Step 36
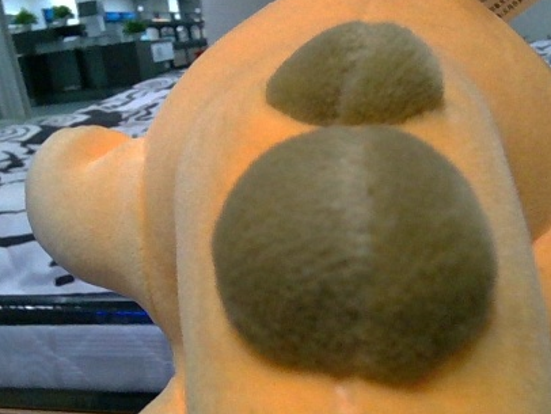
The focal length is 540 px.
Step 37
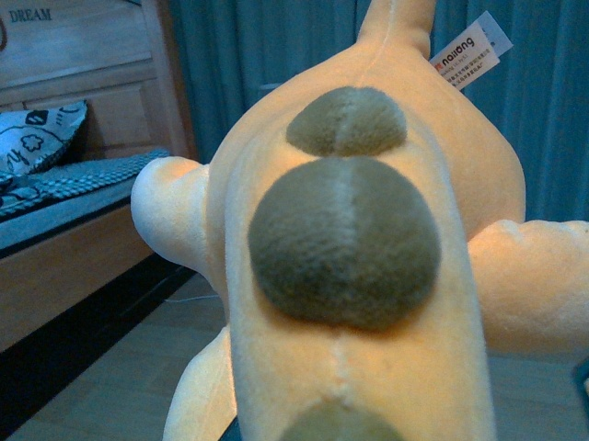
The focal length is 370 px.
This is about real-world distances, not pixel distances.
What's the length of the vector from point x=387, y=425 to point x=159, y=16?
around 128.0 cm
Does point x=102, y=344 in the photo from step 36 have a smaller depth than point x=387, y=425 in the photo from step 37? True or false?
false
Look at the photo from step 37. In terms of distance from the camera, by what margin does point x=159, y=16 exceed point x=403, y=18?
around 93.4 cm
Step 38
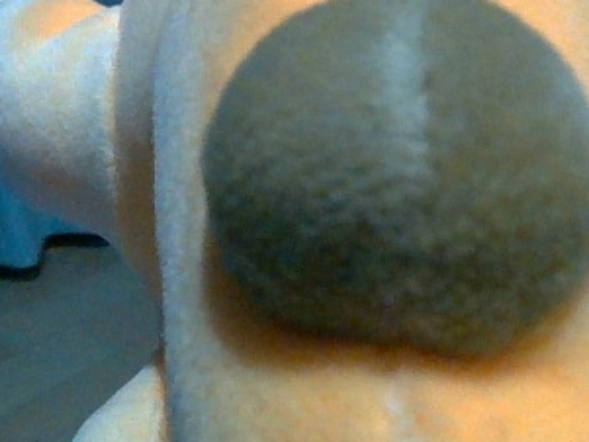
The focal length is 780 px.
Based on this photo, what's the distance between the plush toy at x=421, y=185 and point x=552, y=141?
around 1.5 cm
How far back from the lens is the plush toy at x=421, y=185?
around 7.3 cm
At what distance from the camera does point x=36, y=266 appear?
around 140.8 cm
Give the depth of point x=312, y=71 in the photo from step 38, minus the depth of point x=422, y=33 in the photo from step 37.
-7.3 cm
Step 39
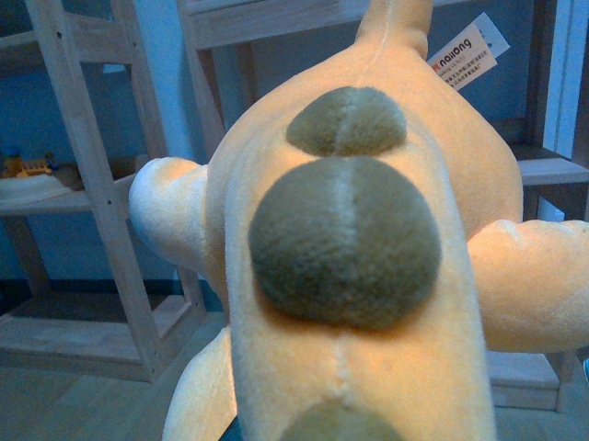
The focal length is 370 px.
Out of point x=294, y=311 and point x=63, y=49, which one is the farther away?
point x=63, y=49
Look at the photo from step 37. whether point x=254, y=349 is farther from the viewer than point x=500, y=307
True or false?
false
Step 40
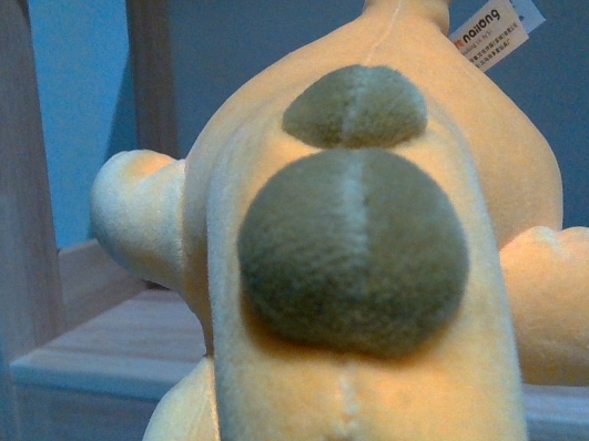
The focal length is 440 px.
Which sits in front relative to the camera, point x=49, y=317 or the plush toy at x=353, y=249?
the plush toy at x=353, y=249
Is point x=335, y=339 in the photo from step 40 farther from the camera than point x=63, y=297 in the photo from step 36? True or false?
false
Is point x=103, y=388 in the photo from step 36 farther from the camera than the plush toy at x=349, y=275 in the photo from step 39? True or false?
true
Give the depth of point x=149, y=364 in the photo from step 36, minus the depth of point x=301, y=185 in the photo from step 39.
27.5 cm
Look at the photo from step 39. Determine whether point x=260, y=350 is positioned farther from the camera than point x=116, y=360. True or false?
false
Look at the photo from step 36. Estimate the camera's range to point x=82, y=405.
around 36.9 cm
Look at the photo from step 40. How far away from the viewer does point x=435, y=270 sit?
around 6.5 cm
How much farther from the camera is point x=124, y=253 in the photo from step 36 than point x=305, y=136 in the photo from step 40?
6.0 cm
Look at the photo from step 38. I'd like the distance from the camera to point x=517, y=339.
around 7.9 cm
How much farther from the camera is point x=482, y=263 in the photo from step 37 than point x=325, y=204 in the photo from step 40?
3.8 cm
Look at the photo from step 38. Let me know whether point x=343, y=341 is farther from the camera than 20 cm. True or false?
false
